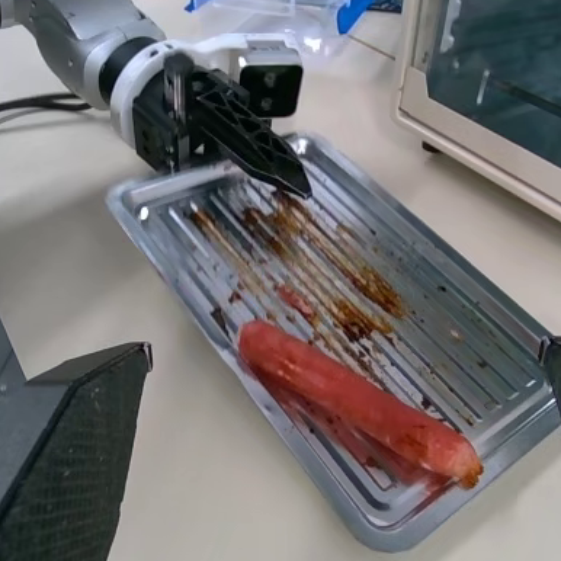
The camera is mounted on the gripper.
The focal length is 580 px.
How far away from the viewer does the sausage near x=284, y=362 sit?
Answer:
Somewhere near 24 centimeters.
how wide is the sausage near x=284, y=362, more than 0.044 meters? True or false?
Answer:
false
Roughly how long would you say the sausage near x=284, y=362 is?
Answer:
Approximately 11 centimeters.
